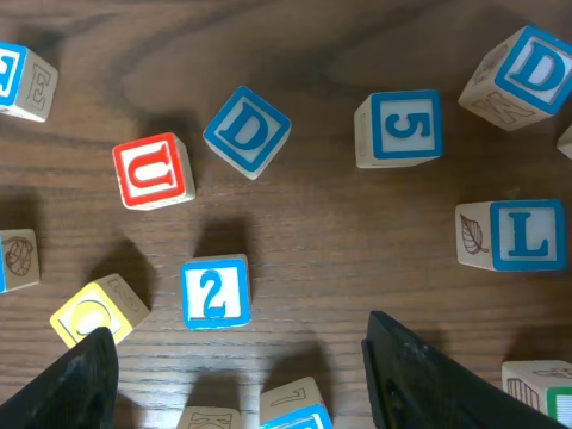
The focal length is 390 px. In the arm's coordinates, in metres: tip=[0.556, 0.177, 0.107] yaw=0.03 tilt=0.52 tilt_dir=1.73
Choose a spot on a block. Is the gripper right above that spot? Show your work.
Block: pixel (523, 81)
Going straight down, the gripper lands at: (242, 306)
Offset right in the image ≈ 0.122 m
Offset up in the image ≈ 0.098 m
Image right, in the arm's axes = (cos(yaw), sin(yaw)) = (cos(0.03), sin(0.03)) = (1.000, 0.030)
Image up, in the arm's axes = (-sin(yaw), cos(yaw)) = (-0.030, 1.000)
Move = offset right × image right + offset up × image up = 0.122 × (1.000, 0.030) + 0.098 × (-0.030, 1.000) = (0.119, 0.102) m
Goal = tip + move = (0.556, 0.177) + (0.119, 0.102) = (0.675, 0.279) m
Length of the move = √(0.119² + 0.102²) = 0.157 m
Lined up (within 0.02 m)? 0.157 ≥ 0.02, so no
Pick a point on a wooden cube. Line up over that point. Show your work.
Wooden cube: pixel (105, 305)
Going straight down, the gripper lands at: (242, 306)
Offset right in the image ≈ -0.063 m
Offset up in the image ≈ -0.001 m
Image right, in the arm's axes = (cos(yaw), sin(yaw)) = (cos(0.03), sin(0.03)) = (1.000, 0.030)
Image up, in the arm's axes = (-sin(yaw), cos(yaw)) = (-0.030, 1.000)
Move = offset right × image right + offset up × image up = -0.063 × (1.000, 0.030) + (-0.001) × (-0.030, 1.000) = (-0.063, -0.003) m
Goal = tip + move = (0.556, 0.177) + (-0.063, -0.003) = (0.493, 0.174) m
Length of the move = √((-0.063)² + (-0.003)²) = 0.063 m
Lined up before the move (within 0.02 m)? 0.063 ≥ 0.02, so no
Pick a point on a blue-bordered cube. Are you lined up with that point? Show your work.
Blue-bordered cube: pixel (213, 275)
Going straight down, the gripper lands at: (242, 306)
Offset right in the image ≈ -0.013 m
Offset up in the image ≈ 0.013 m
Image right, in the arm's axes = (cos(yaw), sin(yaw)) = (cos(0.03), sin(0.03)) = (1.000, 0.030)
Image up, in the arm's axes = (-sin(yaw), cos(yaw)) = (-0.030, 1.000)
Move = offset right × image right + offset up × image up = -0.013 × (1.000, 0.030) + 0.013 × (-0.030, 1.000) = (-0.013, 0.013) m
Goal = tip + move = (0.556, 0.177) + (-0.013, 0.013) = (0.543, 0.190) m
Length of the move = √((-0.013)² + 0.013²) = 0.018 m
Lined up (within 0.02 m)? 0.018 < 0.02, so yes
